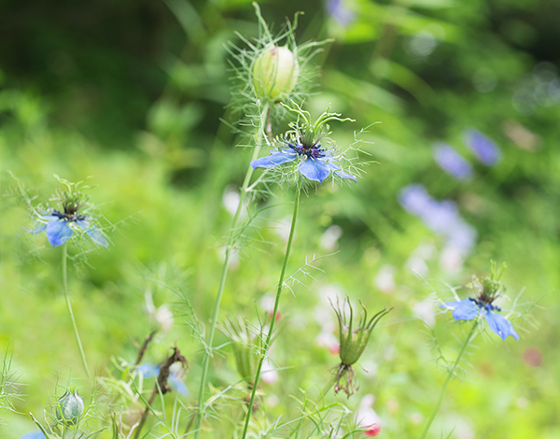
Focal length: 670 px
| approx. length of the spiky seed pod @ <353, 345> | 3.8 cm |
| the slender flower stalk @ <225, 265> depth | 28.4 cm |
